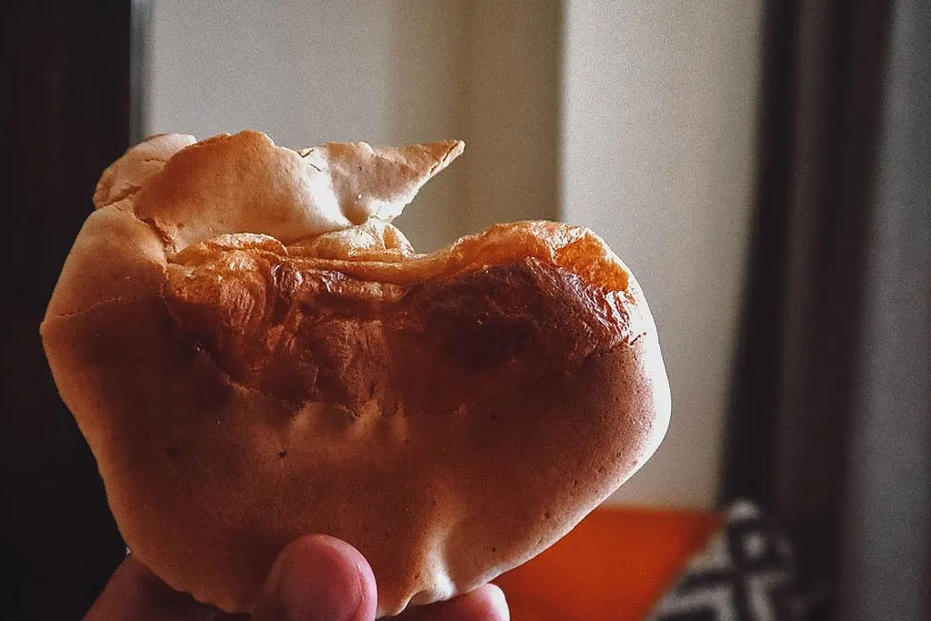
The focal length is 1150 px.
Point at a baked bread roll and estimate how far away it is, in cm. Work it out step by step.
Pixel: (344, 367)
Endpoints: (50, 311), (663, 433)
Apparent size = sqrt((663 - 50)^2 + (433 - 311)^2) = 625 px
Physical size ≈ 11.8 cm
Distance from the camera = focal length * physical size / apparent size = 1150 * 11.8 / 625 = 21.7 cm
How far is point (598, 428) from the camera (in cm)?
21.7
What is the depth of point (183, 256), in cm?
21.9
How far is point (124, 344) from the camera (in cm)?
21.2
